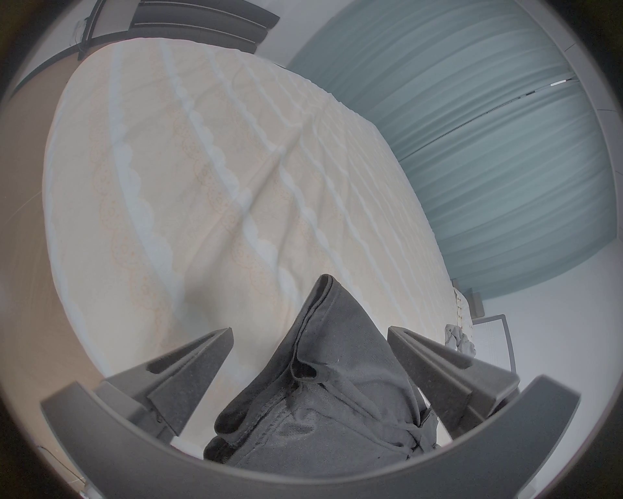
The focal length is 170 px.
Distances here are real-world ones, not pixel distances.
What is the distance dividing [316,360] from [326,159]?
0.284m

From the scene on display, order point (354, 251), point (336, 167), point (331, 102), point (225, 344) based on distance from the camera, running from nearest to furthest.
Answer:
point (225, 344), point (354, 251), point (336, 167), point (331, 102)

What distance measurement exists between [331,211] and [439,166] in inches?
58.08

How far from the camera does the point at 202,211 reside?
4.31 inches

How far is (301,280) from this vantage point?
15.9 cm

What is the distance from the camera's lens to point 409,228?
519mm

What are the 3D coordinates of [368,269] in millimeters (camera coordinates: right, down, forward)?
(85, 29, 245)

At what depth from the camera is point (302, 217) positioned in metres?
0.184

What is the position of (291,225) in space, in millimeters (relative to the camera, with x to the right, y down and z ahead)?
(-21, -25, 170)

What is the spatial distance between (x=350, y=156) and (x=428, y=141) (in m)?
1.278

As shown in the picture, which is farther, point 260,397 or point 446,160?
point 446,160

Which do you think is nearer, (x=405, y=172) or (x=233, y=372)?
(x=233, y=372)

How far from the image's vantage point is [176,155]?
0.101 m

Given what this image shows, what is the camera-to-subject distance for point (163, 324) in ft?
0.238

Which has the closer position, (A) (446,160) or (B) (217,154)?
(B) (217,154)

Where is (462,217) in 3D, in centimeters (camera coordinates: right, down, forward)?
(131.3, -28.6, 113.9)

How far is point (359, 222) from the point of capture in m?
0.270

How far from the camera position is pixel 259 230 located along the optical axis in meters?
0.143

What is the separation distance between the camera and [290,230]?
16.8cm

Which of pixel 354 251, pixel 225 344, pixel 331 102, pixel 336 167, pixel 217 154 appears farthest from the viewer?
pixel 331 102

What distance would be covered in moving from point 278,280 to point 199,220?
79 millimetres

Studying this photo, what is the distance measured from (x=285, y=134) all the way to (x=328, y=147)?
10.8 cm

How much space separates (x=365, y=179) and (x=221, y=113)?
12.55 inches
